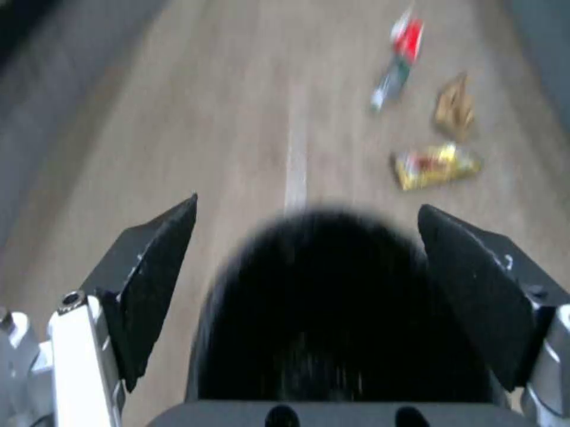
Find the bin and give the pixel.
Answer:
(344, 309)

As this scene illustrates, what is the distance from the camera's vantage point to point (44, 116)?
63.8cm

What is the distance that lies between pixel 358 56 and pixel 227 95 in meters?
0.423

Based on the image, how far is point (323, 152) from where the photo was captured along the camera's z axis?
71.0cm

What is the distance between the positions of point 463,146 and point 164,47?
2.883 ft

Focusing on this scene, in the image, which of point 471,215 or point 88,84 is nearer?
point 471,215

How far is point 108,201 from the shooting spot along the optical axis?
0.615 meters

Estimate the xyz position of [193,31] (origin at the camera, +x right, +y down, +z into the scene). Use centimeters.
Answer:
(-29.4, -43.5, 91.6)

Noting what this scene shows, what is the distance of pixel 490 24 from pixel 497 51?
134mm

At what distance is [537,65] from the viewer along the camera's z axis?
2.927 ft

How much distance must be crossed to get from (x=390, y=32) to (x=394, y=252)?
883mm

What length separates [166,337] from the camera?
1.622ft

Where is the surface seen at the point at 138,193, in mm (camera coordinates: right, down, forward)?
(-323, -32, 629)

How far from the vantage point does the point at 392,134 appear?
2.458ft

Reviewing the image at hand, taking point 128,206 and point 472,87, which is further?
point 472,87

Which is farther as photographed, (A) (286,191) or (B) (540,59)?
(B) (540,59)

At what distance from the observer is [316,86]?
32.37 inches

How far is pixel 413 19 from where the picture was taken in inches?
39.95
